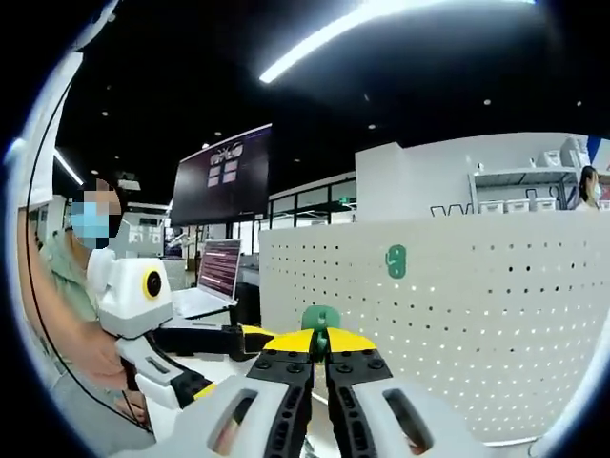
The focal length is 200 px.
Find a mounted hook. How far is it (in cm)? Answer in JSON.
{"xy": [396, 260], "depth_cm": 25.4}
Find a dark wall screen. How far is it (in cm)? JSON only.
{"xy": [224, 176], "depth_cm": 68.7}
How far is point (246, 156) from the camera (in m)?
0.657
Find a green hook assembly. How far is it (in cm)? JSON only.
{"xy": [321, 324], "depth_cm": 11.7}
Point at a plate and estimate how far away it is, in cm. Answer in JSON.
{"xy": [477, 315], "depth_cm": 17.0}
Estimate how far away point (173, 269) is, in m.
3.168
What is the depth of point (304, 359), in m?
0.070
